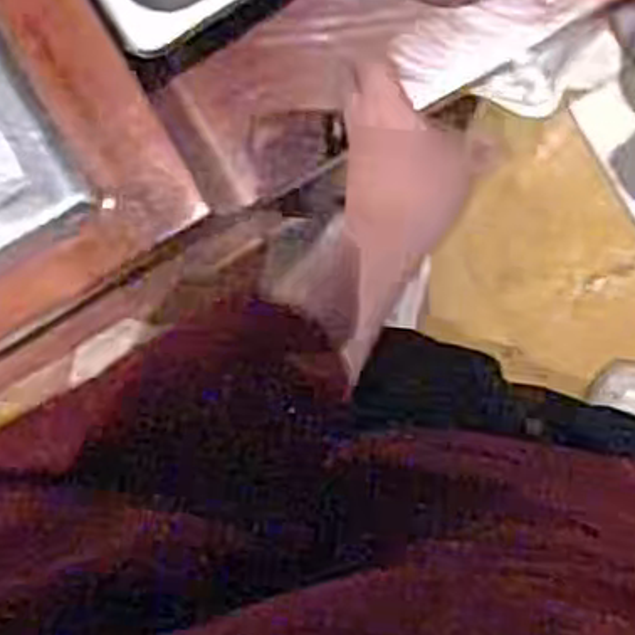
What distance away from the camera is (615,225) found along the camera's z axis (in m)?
1.434

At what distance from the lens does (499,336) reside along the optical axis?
146.5 centimetres

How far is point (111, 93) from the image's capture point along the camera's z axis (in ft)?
2.012

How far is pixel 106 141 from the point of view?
0.609 meters

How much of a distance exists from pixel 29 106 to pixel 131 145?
5.5 centimetres

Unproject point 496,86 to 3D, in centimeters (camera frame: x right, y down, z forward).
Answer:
(14.5, -18.8, 94.3)

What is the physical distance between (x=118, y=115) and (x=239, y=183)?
0.155 meters

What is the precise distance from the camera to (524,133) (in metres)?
1.418

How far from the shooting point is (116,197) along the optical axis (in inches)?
24.11

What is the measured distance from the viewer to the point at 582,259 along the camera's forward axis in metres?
1.445

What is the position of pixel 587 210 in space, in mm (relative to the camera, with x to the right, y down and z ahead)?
(331, -132, 1432)

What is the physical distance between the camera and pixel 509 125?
1.419 metres

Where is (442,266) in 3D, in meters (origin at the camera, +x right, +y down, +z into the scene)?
(0.155, -0.065, 1.455)

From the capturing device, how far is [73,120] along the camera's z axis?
605mm
